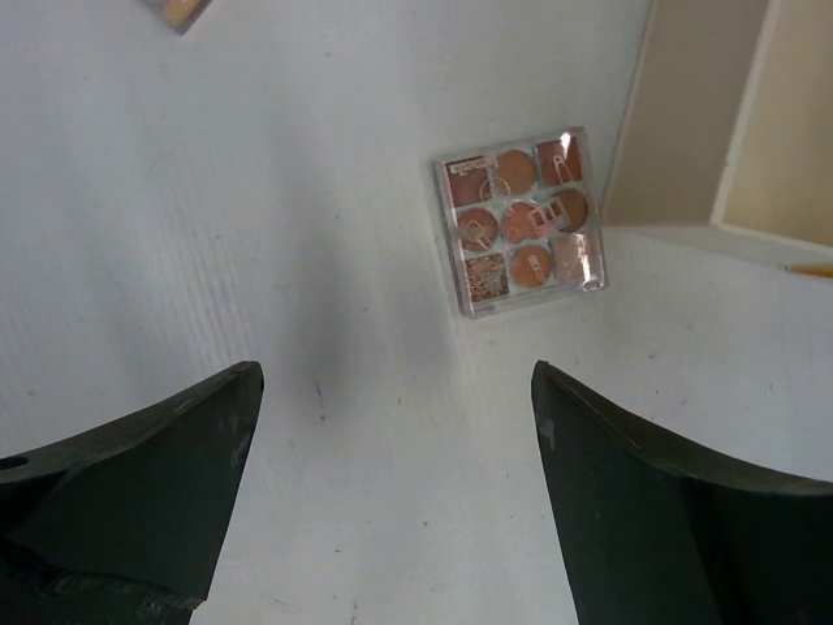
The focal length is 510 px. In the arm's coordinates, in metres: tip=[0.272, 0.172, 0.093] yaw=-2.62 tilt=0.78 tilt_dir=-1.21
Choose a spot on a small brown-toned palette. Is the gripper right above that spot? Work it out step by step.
Small brown-toned palette: pixel (522, 222)
Going straight down, the gripper lands at: (375, 336)
Offset right in the picture ~ 0.063 m
Offset up in the picture ~ 0.051 m
Picture right, in the arm's axes = (cos(yaw), sin(yaw)) = (cos(-2.62), sin(-2.62)) = (-0.867, -0.498)
Picture up, in the arm's axes = (-sin(yaw), cos(yaw)) = (0.498, -0.867)
Move = offset right * picture right + offset up * picture up = 0.063 * (-0.867, -0.498) + 0.051 * (0.498, -0.867) = (-0.029, -0.076) m
Target = tip + move = (0.272, 0.172) + (-0.029, -0.076) = (0.243, 0.096) m
Length of the move = sqrt((-0.029)**2 + (-0.076)**2) = 0.081 m
Lined up (within 0.02 m)? 0.081 >= 0.02, so no
